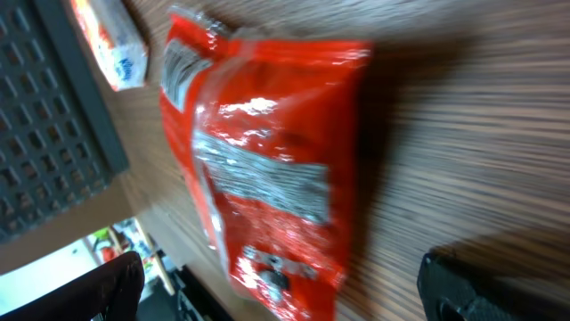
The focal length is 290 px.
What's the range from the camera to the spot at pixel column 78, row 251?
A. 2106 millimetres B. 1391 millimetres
A
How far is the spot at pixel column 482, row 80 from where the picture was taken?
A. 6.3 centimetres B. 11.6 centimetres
A
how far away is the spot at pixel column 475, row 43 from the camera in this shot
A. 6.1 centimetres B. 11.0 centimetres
A
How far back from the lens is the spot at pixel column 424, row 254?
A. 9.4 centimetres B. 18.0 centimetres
A
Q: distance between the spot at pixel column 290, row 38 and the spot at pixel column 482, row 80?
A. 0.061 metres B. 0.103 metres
A
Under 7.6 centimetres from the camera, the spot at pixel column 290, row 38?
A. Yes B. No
B
